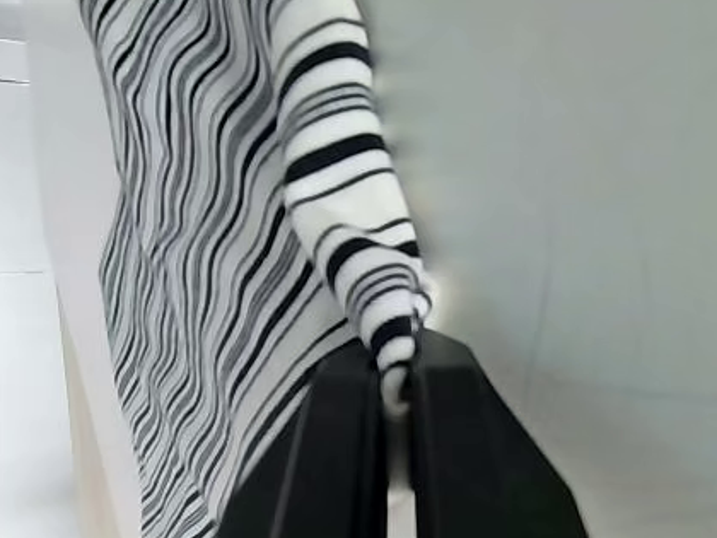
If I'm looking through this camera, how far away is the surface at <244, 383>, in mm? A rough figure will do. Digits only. 145
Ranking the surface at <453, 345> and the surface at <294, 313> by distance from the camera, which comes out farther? surface at <294, 313>
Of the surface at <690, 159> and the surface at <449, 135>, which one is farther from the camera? surface at <449, 135>
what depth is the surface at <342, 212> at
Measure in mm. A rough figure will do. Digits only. 92
